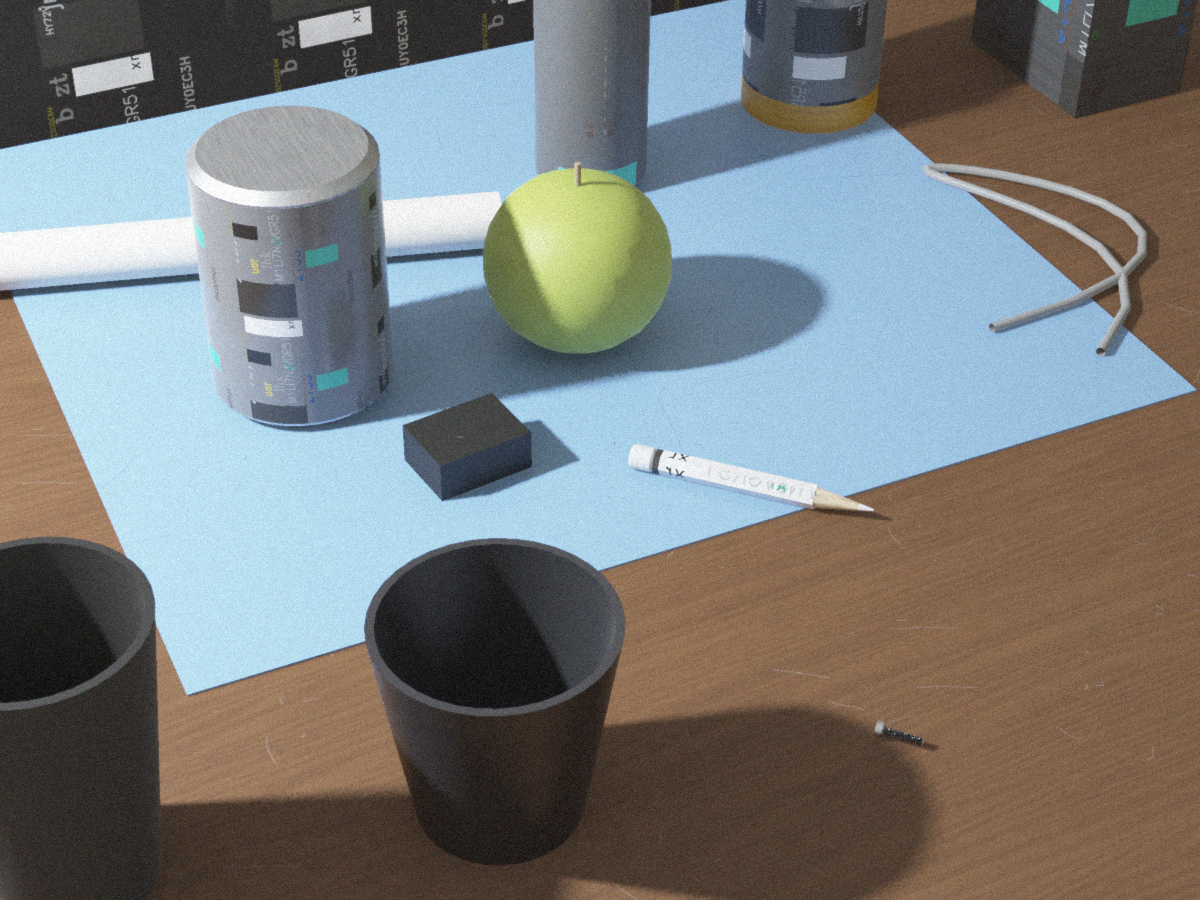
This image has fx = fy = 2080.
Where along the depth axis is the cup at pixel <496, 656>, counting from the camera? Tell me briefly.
Its depth is about 27.0 inches.
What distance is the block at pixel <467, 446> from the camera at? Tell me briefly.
Roughly 31.6 inches from the viewpoint.
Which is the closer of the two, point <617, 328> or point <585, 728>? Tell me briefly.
Point <585, 728> is in front.
